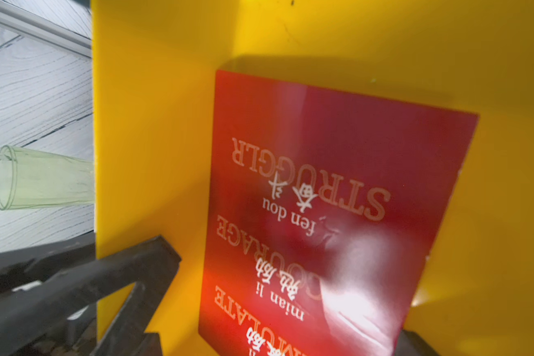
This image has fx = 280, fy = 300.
Input: is the gripper right of the green cup
Output: yes
Input: How far is it, along the gripper's heading, from the fingertips to the green cup? Answer in inches. A rough figure will do.
Output: It's 11 inches.
